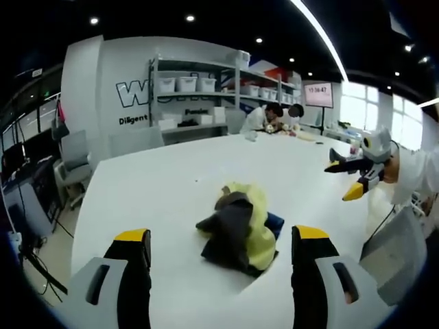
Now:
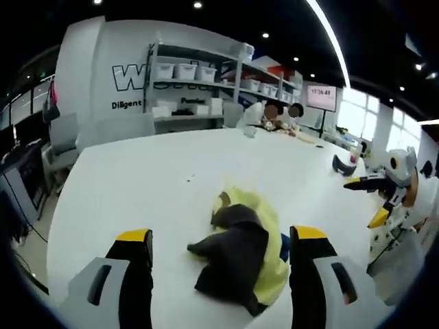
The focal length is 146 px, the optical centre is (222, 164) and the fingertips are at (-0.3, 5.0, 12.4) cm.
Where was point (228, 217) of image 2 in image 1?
[226, 201]
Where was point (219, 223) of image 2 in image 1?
[220, 207]
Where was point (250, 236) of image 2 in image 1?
[240, 209]
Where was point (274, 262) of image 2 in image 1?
[260, 229]
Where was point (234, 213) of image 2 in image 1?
[231, 197]
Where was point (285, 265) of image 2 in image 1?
[272, 234]
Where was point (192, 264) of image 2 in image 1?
[199, 239]
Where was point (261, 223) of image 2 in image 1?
[249, 200]
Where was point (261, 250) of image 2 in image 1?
[247, 218]
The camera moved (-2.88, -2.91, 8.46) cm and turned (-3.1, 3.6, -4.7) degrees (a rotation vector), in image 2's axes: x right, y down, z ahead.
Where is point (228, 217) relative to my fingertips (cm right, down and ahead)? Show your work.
Match in image 1: (226, 201)
Lens distortion: too large to triangulate
Depth ~ 25.0 cm
Right of the camera ~ 0.9 cm
Down from the camera ~ 9.7 cm
Offset = (right, down, depth) - fingertips = (0.9, 9.7, 25.0) - (-0.3, 5.0, 12.4) = (1.2, 4.7, 12.6) cm
Between the fingers? no
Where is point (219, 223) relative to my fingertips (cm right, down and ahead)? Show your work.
Match in image 1: (220, 207)
Lens distortion: too large to triangulate
Depth ~ 26.1 cm
Right of the camera ~ -0.6 cm
Down from the camera ~ 11.4 cm
Offset = (right, down, depth) - fingertips = (-0.6, 11.4, 26.1) - (-0.3, 5.0, 12.4) = (-0.3, 6.4, 13.7) cm
Between the fingers? no
